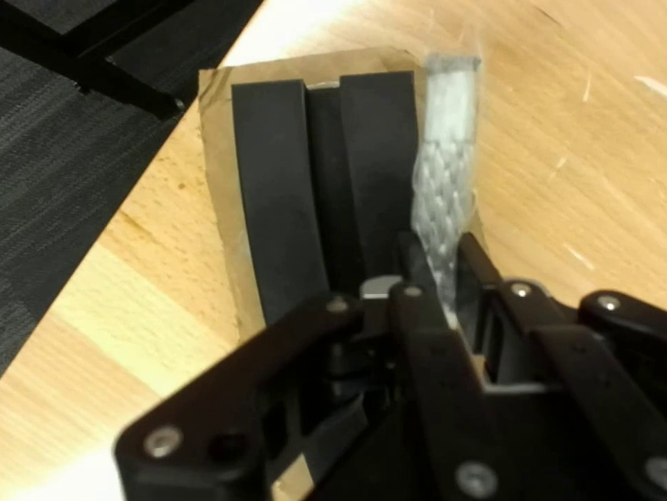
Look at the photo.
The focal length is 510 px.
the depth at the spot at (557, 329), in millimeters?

about 102 millimetres

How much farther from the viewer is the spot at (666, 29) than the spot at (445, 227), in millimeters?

about 67 millimetres

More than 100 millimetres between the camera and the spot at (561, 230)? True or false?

true

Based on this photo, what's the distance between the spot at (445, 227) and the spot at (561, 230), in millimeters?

about 102 millimetres

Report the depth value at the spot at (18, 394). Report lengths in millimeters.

about 262 millimetres

